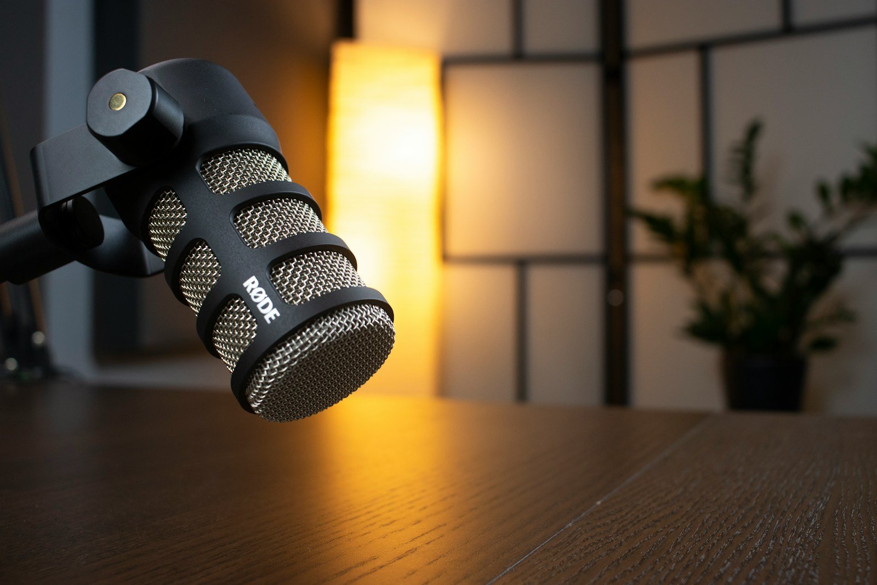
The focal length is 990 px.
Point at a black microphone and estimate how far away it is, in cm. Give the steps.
Position in the image: (239, 238)
Edge pixels: (123, 69), (344, 396)
Size in pixels = √((344 - 123)² + (396 - 69)²) = 395 px
Actual size ≈ 13.7 cm
Depth = focal length × actual size / size in pixels = 990 × 13.7 / 395 = 34.3 cm
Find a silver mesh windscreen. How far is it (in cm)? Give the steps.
Position in the image: (296, 280)
Edge pixels: (245, 149), (330, 404)
Size in pixels = √((330 - 245)² + (404 - 149)²) = 269 px
Actual size ≈ 9.4 cm
Depth = focal length × actual size / size in pixels = 990 × 9.4 / 269 = 34.6 cm
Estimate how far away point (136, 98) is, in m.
0.342
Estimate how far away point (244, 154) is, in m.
0.350
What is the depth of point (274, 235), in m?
0.345
